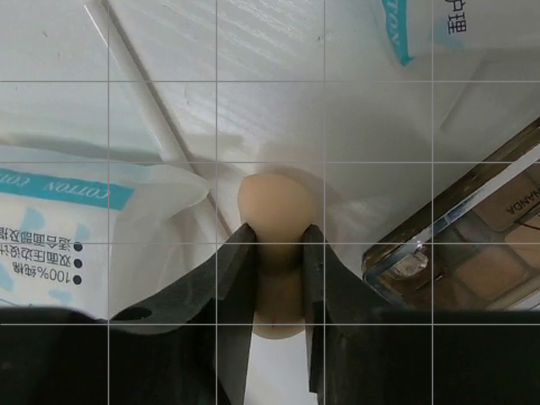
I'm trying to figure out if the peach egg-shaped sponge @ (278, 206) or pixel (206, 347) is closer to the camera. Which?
Pixel (206, 347)
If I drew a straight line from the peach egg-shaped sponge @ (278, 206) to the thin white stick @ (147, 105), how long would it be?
5.6 centimeters
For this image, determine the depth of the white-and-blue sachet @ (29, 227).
13.8 centimeters
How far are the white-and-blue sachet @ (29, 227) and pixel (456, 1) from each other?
13.3 centimeters
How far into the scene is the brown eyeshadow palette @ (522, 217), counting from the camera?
14.0 centimeters
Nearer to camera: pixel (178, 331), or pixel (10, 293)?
Pixel (178, 331)
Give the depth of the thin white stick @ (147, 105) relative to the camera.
14.9 centimeters
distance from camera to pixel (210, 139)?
15.1 centimeters
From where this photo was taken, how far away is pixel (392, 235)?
15.6 centimeters
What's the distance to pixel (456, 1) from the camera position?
8.6 centimeters
